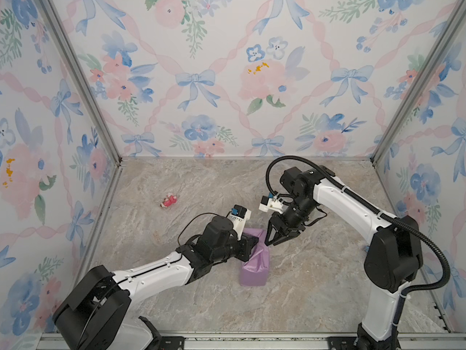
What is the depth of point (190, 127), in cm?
116.1
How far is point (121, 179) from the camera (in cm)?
118.8
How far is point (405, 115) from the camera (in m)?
1.07
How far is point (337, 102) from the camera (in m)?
1.07
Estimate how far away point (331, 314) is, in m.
0.82
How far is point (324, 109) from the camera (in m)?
1.09
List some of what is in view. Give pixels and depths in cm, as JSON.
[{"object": "red pink toy figure", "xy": [169, 199], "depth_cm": 106.2}]
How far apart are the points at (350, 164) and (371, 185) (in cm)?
14.2
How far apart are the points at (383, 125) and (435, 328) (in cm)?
76.4
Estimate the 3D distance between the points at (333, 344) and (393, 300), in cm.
29.4
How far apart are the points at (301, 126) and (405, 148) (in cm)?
42.3
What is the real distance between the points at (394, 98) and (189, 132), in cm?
83.6
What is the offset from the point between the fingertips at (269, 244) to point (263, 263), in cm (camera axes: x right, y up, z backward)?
-2.5, -4.8, 3.6
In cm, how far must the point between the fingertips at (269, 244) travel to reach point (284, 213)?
11.1
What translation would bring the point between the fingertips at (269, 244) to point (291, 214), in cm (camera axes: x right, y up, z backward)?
4.9, 9.8, 7.1
